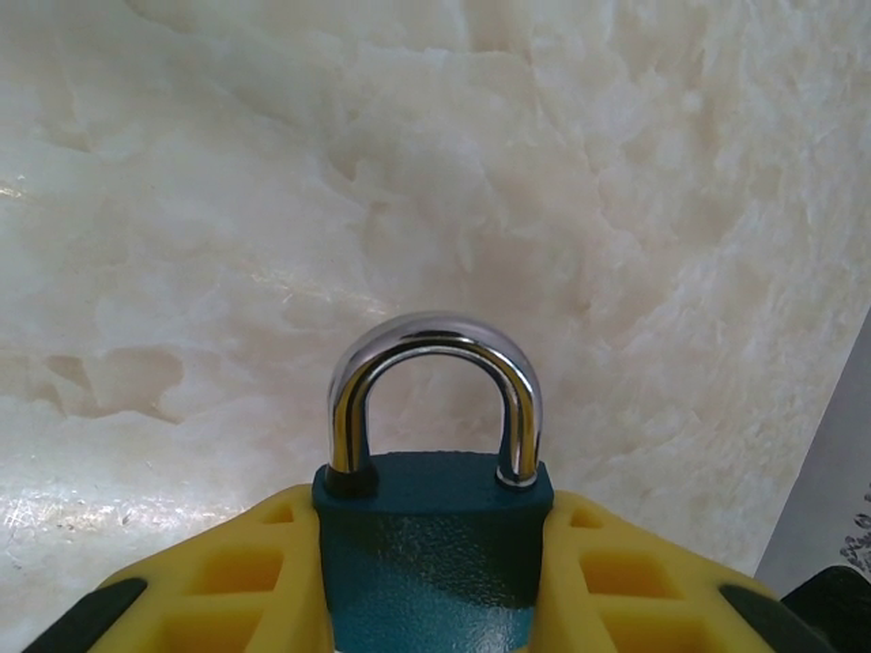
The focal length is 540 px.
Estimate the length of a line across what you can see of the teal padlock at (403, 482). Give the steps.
Actual size ≈ 3.6 cm
Edge pixels: (315, 482), (549, 482)
Size in the image = 549 − 315 = 234 px
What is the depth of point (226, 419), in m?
0.20
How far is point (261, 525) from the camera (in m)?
0.08
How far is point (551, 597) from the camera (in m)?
0.06
